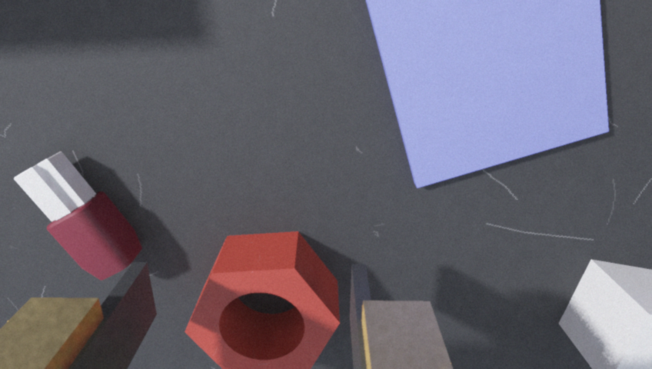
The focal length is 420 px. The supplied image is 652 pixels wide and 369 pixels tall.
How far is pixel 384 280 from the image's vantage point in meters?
0.140

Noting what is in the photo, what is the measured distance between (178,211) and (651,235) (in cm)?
14.8

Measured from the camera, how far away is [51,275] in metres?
0.138

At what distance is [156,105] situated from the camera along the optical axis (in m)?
0.117

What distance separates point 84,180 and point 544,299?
150 millimetres

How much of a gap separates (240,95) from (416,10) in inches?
1.99

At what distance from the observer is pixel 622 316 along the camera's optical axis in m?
0.121

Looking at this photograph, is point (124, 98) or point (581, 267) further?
point (581, 267)

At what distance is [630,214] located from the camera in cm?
13.1

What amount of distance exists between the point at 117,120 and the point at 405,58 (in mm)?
80

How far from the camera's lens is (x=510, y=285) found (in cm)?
14.1

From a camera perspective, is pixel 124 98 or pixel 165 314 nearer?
pixel 124 98

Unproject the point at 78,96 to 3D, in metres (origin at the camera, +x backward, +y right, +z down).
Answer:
(-0.115, -0.068, -0.024)

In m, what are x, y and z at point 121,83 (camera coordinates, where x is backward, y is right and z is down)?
(-0.114, -0.055, -0.027)

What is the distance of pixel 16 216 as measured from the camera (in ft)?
0.425

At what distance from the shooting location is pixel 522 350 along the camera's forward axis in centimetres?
15.2

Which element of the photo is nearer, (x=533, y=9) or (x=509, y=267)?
(x=533, y=9)
